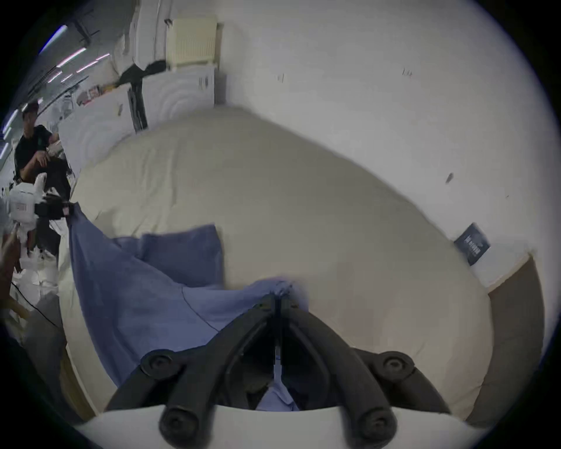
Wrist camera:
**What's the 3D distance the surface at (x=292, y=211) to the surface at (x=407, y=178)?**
56.2 cm.

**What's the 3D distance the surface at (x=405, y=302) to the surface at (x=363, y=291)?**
12.2 cm.

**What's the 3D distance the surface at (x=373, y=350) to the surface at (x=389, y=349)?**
3.9 cm.

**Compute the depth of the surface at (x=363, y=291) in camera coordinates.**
29.1 cm.

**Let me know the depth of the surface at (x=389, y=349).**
21.1 cm.

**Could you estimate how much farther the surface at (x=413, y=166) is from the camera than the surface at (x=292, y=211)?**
11.2 cm.

